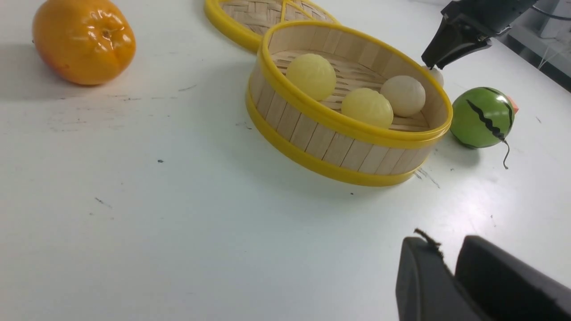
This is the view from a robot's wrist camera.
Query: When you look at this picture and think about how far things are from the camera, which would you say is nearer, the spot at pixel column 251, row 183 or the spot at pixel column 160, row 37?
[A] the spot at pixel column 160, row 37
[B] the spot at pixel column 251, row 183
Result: [B] the spot at pixel column 251, row 183
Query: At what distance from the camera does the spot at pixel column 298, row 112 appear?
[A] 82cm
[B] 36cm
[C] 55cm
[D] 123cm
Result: [B] 36cm
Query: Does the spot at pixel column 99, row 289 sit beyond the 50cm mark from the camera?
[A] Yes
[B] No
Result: [B] No
